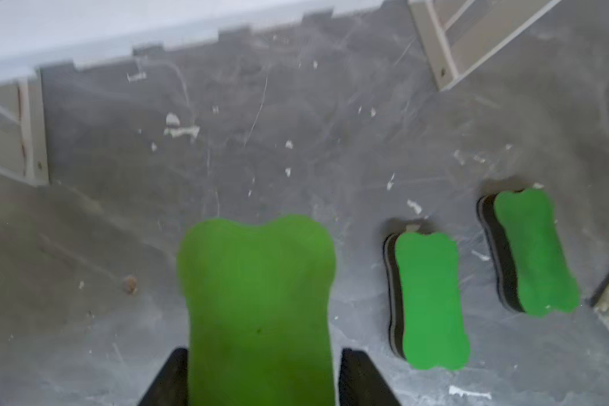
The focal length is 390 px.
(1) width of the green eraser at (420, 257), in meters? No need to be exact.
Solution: 0.04 meters
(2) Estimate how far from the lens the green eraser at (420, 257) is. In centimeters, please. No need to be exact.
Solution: 24 centimeters
